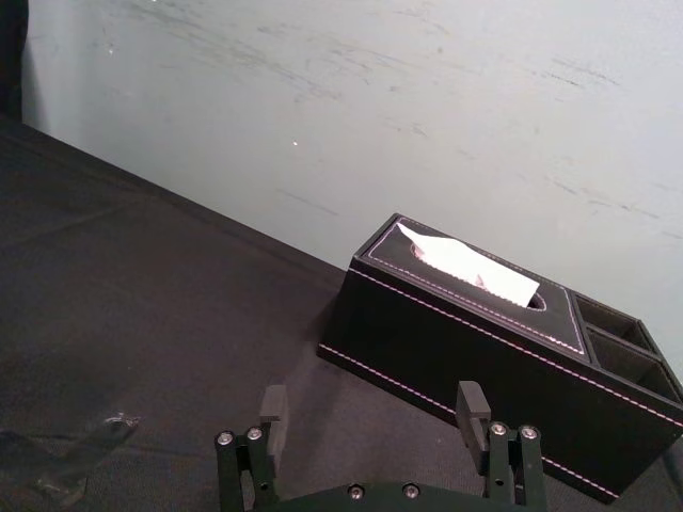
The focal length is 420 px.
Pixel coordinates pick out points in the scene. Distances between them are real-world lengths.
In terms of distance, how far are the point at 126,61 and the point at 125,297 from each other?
25.24 inches

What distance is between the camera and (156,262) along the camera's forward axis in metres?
0.377

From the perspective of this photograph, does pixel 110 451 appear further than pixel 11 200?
No

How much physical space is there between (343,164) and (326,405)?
48.4 centimetres

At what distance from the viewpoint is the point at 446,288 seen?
298 millimetres

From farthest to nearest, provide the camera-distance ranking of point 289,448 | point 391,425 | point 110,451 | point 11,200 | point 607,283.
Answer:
point 607,283 → point 11,200 → point 391,425 → point 289,448 → point 110,451

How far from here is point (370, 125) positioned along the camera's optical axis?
0.663 m

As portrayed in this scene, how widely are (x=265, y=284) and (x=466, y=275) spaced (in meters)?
0.188

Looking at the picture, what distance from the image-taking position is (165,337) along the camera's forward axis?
0.305m

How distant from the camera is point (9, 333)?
0.266 m

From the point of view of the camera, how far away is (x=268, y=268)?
0.428 meters

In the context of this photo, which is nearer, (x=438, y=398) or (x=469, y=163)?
(x=438, y=398)

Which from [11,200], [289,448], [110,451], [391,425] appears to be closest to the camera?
[110,451]

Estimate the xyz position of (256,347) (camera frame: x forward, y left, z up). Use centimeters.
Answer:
(32.7, 6.9, -6.6)

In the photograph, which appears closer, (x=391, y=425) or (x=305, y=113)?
(x=391, y=425)

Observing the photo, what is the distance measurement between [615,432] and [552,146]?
0.433 meters

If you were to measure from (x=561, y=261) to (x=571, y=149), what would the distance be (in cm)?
16.8

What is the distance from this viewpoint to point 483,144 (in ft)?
2.026

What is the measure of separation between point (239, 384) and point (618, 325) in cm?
32.5

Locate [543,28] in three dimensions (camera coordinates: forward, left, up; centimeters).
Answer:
(54.4, -25.9, 30.7)

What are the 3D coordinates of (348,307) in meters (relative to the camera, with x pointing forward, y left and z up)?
(0.313, -0.002, -0.033)

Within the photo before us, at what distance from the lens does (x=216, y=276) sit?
0.388 meters

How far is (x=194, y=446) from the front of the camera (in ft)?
0.789
